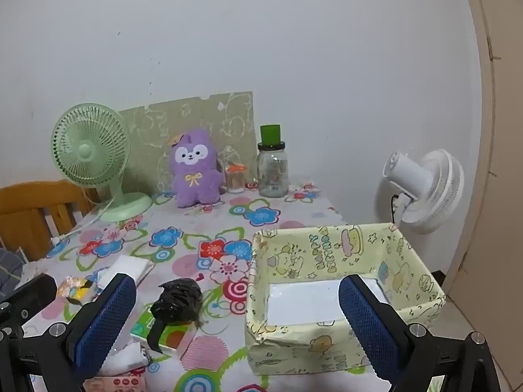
If the purple plush is nudged a bit to the right in the camera view, does the horizontal gap between it and the green fan seen at x=91, y=137 shrink? Answer: No.
In which direction, right or left, would the yellow cartoon-print box seen at x=372, y=250 travel across the frame if it were taken away from the middle? Answer: Right.
Poking the purple plush so it drifts toward the green fan seen at x=91, y=137: left or right side, as the camera sees it? Answer: Right.
Suppose a robot must pull the white fan seen at x=431, y=186, not push it, so it lines up with the image centre. Which side of the white fan seen at x=431, y=186 should the gripper hold, left or right? Answer: Left.
If this image were displayed mirrored, would the part of the yellow cartoon-print box seen at x=372, y=250 show up on the right or left half? Answer: Left.
